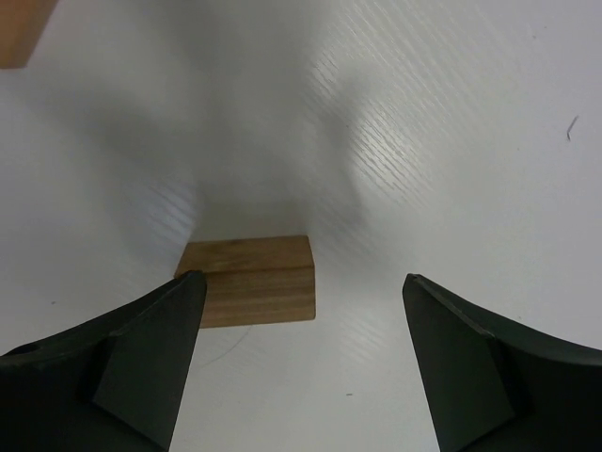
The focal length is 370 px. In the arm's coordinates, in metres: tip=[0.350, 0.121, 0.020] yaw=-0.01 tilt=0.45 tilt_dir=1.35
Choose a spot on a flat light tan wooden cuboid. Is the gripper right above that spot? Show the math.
Flat light tan wooden cuboid: at (250, 281)
Where the gripper would land: (299, 273)
Offset right in the picture ≈ -0.020 m
Offset up in the picture ≈ -0.002 m
Picture right, in the arm's axes = (cos(yaw), sin(yaw)) = (cos(-0.01), sin(-0.01)) = (1.000, -0.010)
Picture up, in the arm's axes = (-sin(yaw), cos(yaw)) = (0.010, 1.000)
Move = offset right × picture right + offset up × picture up = -0.020 × (1.000, -0.010) + (-0.002) × (0.010, 1.000) = (-0.020, -0.002) m
Target = tip + move = (0.350, 0.121) + (-0.020, -0.002) = (0.330, 0.119) m
Length of the move = √((-0.020)² + (-0.002)²) = 0.02010 m
Lined up (within 0.02 m)? 0.02010 ≥ 0.02, so no
